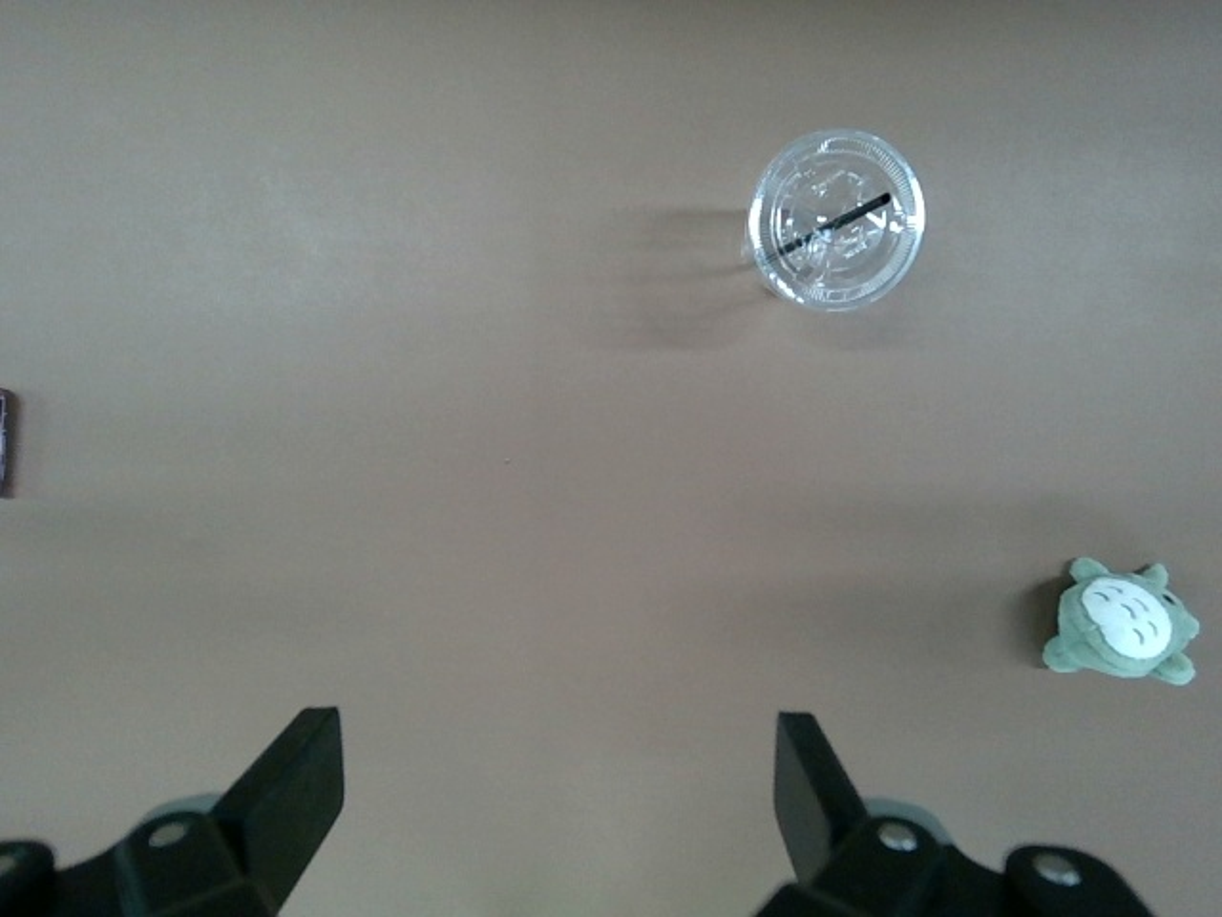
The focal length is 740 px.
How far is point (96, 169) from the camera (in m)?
0.544
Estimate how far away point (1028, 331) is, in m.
0.558
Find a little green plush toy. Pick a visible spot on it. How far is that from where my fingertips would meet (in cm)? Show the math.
Where the fingertips would meet: pixel (567, 730), depth ≈ 16.4 cm
Little green plush toy: pixel (1121, 625), depth ≈ 52.9 cm
Ahead = object depth - fingertip depth = 52.9 - 16.4 = 36.5 cm
Right of the fingertips ≈ 37.7 cm
Down from the fingertips ≈ 5.9 cm
Straight-line distance = √(ahead² + right² + down²) = √(36.5² + 37.7² + 5.9²) = 52.8 cm
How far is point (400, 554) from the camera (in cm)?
59.2
